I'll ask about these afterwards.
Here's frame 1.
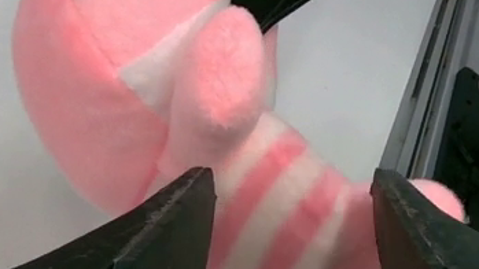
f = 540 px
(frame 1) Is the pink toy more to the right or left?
Left.

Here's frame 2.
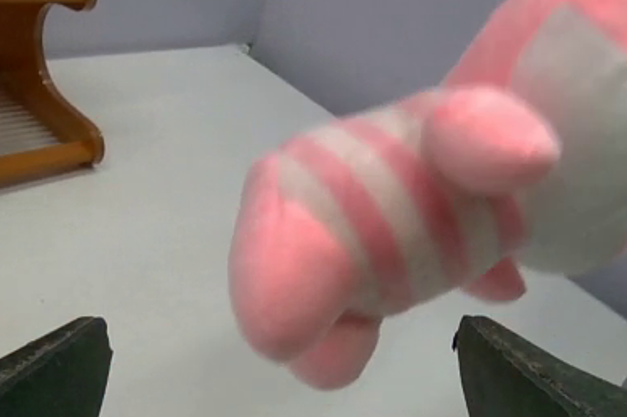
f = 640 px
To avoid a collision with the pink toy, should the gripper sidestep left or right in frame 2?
Left.

